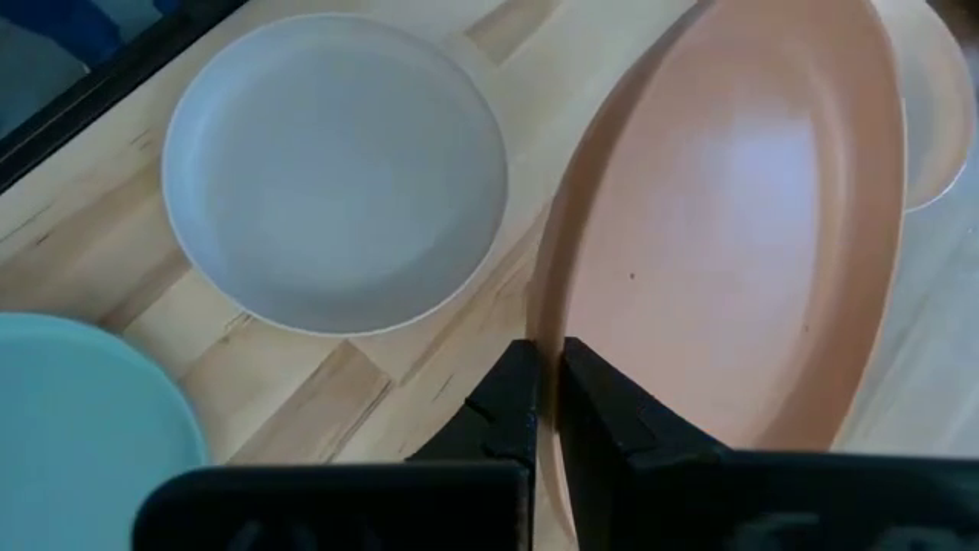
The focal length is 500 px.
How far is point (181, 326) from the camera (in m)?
0.268
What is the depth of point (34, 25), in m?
0.271
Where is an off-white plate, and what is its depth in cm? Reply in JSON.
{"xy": [334, 158], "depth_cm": 29.4}
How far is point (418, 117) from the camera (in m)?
0.307
